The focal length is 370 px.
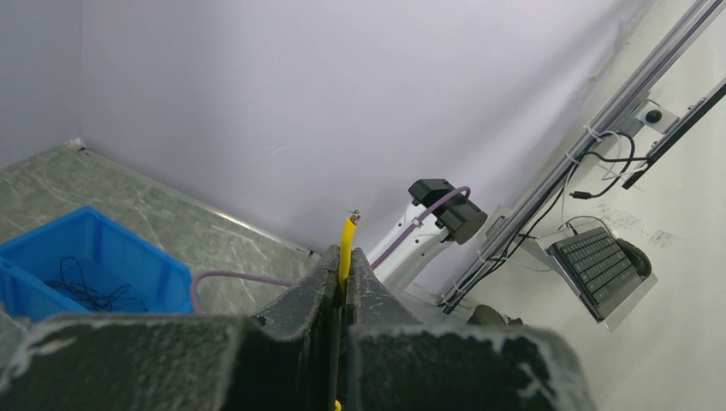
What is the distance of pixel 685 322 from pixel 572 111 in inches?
38.27

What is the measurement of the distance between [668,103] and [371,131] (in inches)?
26.68

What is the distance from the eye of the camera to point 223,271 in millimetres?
755

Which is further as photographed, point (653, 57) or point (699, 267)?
point (699, 267)

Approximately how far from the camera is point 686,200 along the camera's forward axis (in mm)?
983

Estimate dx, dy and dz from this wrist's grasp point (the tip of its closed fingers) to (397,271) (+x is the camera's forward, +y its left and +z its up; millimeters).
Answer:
(380, -57, -73)

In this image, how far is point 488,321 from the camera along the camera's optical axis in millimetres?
850

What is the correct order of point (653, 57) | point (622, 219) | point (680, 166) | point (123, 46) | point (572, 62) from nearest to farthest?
point (653, 57)
point (572, 62)
point (123, 46)
point (680, 166)
point (622, 219)

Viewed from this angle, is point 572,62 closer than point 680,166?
Yes

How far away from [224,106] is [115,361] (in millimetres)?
857

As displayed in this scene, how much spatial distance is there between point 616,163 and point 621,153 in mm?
20

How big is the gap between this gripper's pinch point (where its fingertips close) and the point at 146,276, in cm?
60.7

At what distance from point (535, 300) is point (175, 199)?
112.1cm

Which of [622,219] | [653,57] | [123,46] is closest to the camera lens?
[653,57]

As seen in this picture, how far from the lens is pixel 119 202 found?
0.789m

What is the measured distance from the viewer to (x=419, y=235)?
509 millimetres

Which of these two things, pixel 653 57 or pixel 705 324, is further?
pixel 705 324

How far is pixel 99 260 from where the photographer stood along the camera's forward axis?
0.646m

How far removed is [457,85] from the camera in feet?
2.377

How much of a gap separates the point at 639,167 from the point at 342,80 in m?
0.546

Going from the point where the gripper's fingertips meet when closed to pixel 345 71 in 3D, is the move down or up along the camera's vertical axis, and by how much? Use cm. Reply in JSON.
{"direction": "up", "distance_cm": 29.0}

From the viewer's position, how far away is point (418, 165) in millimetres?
821

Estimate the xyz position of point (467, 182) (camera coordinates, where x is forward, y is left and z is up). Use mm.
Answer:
(827, -235, 56)

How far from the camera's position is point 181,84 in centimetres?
79.4

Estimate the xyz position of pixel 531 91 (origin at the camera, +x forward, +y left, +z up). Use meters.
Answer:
(0.715, -0.329, 0.227)

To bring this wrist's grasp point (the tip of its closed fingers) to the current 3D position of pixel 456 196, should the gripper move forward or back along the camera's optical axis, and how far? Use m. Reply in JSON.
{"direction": "forward", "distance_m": 0.390}

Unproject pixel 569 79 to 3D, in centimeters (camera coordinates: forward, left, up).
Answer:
(70.1, -39.8, 24.6)
